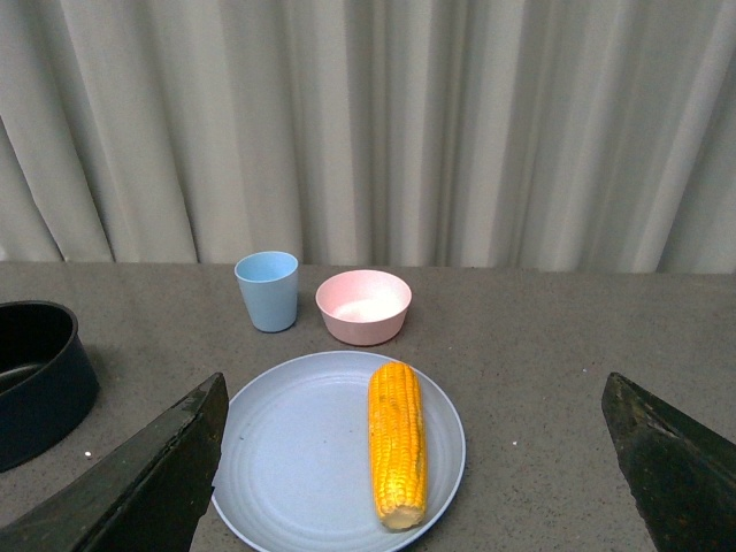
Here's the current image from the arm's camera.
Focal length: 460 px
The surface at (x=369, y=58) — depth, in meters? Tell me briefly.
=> The surface at (x=369, y=58) is at a depth of 0.607 m.
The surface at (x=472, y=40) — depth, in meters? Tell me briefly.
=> The surface at (x=472, y=40) is at a depth of 0.594 m.
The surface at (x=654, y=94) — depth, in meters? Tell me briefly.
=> The surface at (x=654, y=94) is at a depth of 0.602 m.
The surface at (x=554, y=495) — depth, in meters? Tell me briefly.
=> The surface at (x=554, y=495) is at a depth of 0.378 m.
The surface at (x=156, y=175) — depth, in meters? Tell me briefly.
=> The surface at (x=156, y=175) is at a depth of 0.670 m.
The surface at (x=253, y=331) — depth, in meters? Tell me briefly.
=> The surface at (x=253, y=331) is at a depth of 0.588 m.
